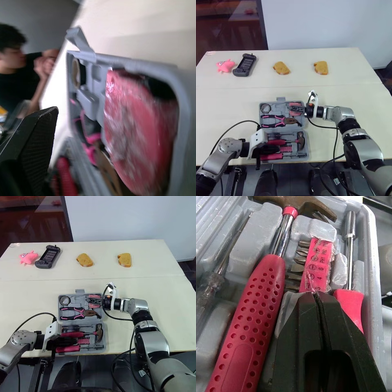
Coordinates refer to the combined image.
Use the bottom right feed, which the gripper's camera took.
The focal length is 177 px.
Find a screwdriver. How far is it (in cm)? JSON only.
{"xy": [213, 280], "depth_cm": 9.6}
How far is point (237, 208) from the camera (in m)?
0.12
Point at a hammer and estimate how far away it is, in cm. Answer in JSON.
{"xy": [259, 298], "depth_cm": 10.2}
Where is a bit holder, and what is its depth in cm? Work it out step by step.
Pixel: (318, 264)
Endpoints: (305, 264), (329, 269)
Size in pixels = sqrt((329 - 305)^2 + (269 - 264)^2) = 25 px
True size: about 1.8 cm
Distance = focal length * true size / size in pixels = 177 * 1.8 / 25 = 12.7 cm
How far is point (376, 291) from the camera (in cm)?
12.1
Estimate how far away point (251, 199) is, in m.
0.15
